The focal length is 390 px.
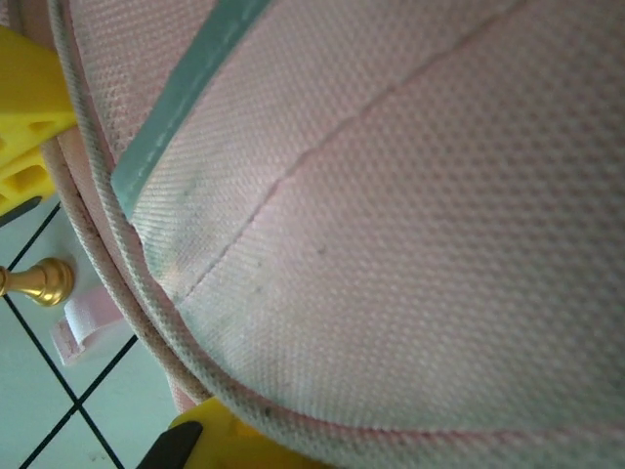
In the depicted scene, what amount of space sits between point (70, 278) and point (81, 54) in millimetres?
191

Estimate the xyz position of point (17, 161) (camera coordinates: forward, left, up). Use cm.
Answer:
(10.4, 8.0, 2.1)

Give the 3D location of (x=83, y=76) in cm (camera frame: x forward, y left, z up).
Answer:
(8.0, 4.8, 3.4)

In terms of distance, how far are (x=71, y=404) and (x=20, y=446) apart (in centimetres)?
4.7

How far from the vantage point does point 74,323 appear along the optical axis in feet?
0.75

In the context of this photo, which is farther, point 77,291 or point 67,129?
point 77,291

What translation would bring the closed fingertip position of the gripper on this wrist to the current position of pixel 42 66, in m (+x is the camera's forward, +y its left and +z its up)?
(0.006, 0.072, 0.079)

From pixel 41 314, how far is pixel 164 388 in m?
0.10

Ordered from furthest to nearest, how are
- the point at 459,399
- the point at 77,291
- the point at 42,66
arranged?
1. the point at 77,291
2. the point at 42,66
3. the point at 459,399

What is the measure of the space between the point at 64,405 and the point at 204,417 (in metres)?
0.22

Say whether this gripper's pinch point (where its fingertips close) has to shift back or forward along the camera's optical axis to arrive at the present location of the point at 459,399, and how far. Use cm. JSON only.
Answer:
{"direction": "back", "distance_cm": 4.5}

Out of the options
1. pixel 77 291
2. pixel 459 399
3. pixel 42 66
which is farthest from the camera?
pixel 77 291

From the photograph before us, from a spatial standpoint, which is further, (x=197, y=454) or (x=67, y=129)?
(x=67, y=129)

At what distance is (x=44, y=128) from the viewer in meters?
0.10

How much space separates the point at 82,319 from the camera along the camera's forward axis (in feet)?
0.75

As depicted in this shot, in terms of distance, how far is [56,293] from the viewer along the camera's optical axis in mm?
229

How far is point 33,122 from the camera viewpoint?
9.7 centimetres

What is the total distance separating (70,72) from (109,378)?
0.630ft

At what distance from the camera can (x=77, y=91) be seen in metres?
0.08

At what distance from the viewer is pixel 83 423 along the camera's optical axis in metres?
0.22

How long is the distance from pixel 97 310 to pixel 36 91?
0.16 meters

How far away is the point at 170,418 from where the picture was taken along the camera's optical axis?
0.21 m

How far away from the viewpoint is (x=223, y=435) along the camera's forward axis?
0.198 feet

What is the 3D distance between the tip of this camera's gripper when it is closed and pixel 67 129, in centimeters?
9.5

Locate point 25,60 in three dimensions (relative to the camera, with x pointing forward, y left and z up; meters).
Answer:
(0.096, 0.072, 0.045)
